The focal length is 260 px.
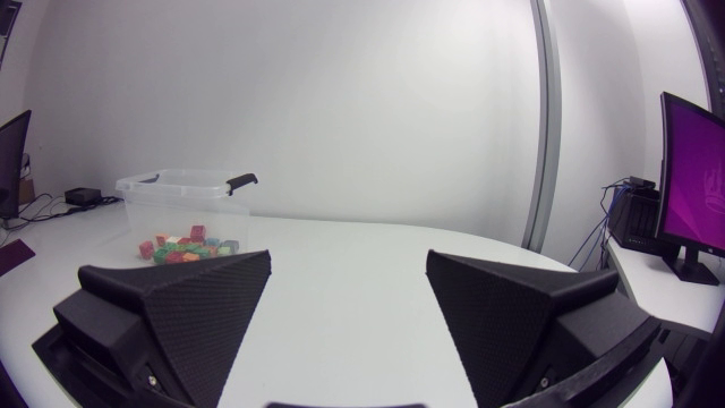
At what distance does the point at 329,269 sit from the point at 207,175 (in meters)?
0.342

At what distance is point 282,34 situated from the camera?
0.697 meters

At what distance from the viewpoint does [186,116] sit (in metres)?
0.744

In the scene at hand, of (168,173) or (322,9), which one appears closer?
(168,173)

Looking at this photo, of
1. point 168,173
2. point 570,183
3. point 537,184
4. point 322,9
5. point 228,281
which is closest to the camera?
point 228,281

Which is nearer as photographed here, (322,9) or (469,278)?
(469,278)

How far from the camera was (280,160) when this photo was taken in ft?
2.565

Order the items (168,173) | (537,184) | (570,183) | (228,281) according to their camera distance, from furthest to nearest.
(570,183) → (537,184) → (168,173) → (228,281)

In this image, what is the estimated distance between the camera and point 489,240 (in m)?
0.664

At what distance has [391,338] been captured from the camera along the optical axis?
30.7 centimetres

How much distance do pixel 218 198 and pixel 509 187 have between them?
2.907 ft

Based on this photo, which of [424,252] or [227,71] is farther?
[227,71]

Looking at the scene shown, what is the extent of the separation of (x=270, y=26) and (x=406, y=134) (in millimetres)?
571

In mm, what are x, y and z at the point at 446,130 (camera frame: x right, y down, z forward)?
(300, -191, 766)

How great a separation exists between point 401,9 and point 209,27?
673 millimetres

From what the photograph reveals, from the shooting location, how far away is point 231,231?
1.414 ft

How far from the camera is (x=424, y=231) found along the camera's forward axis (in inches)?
29.06

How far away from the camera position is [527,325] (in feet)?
0.141

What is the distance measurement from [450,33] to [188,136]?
0.961 meters

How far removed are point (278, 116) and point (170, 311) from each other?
0.779m

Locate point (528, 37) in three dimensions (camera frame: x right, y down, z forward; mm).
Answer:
(676, -587, 685)

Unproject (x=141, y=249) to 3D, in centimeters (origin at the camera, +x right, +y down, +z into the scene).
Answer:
(-44.9, 12.5, 40.1)

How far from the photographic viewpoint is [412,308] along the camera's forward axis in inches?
14.76
